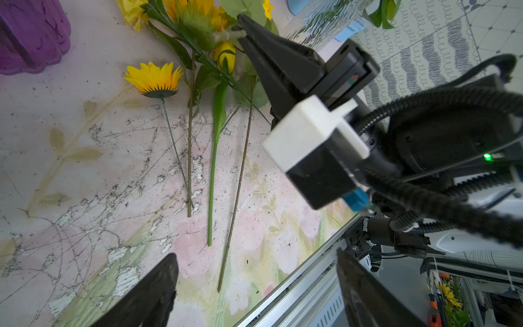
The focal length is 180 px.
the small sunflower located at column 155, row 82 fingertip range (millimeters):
228
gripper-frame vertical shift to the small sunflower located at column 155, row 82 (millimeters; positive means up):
65
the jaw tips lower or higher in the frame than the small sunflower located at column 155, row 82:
lower
